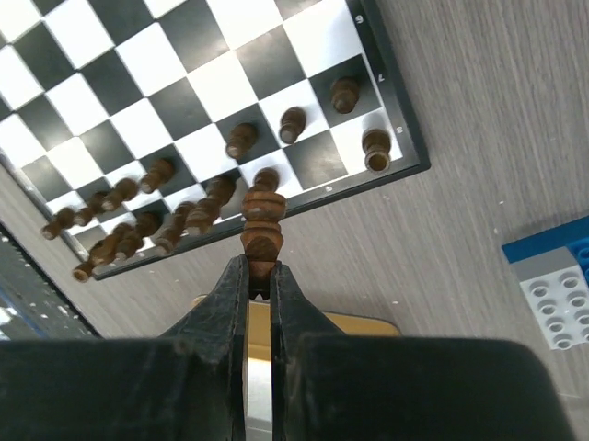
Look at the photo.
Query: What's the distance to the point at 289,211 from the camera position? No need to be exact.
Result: Roughly 11 in
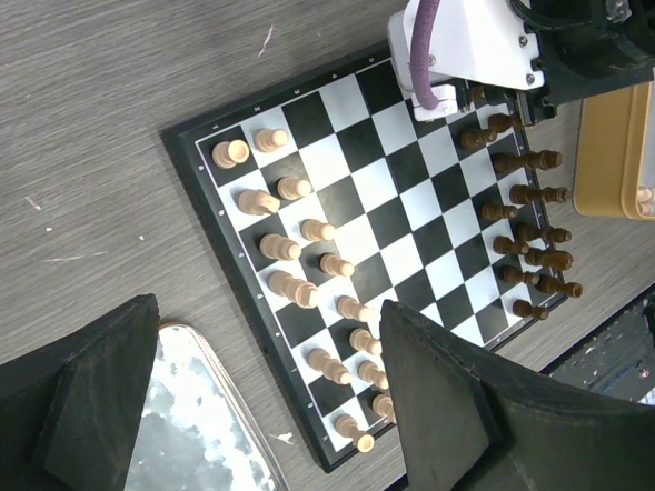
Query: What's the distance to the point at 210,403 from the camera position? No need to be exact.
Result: Roughly 13 in
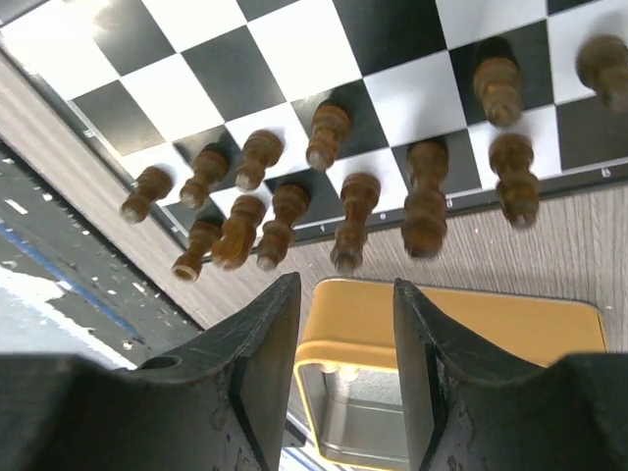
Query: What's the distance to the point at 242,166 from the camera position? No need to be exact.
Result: Roughly 7 in
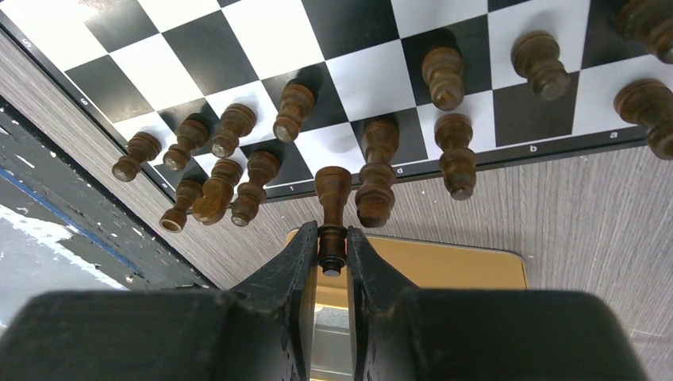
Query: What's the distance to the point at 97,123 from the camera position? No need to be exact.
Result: Roughly 7 in
